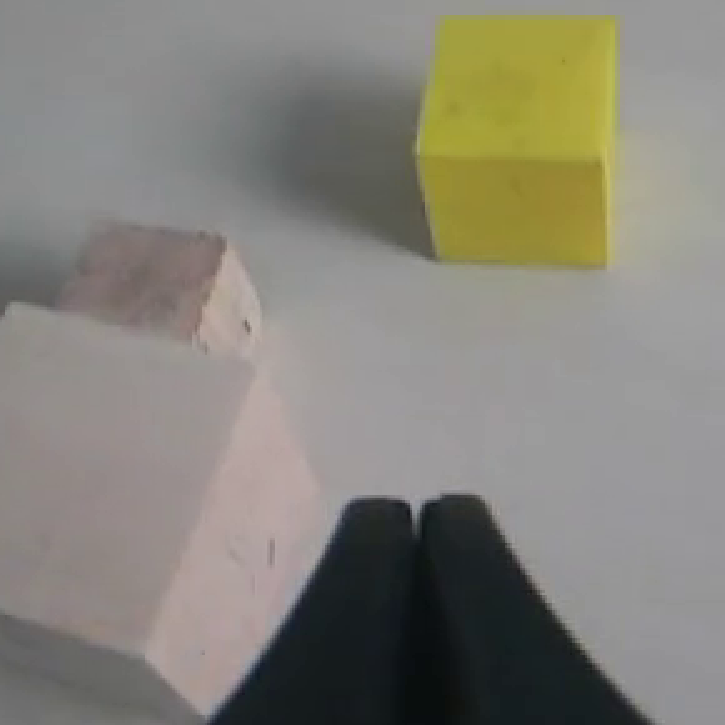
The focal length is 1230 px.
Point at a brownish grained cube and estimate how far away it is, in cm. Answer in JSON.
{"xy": [161, 288], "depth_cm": 38.9}
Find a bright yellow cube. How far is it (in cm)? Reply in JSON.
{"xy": [523, 138], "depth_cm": 38.7}
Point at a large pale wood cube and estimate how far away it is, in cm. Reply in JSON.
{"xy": [86, 491], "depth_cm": 31.8}
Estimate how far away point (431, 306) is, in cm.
43.0
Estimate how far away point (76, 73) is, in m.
0.52
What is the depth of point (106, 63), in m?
0.52
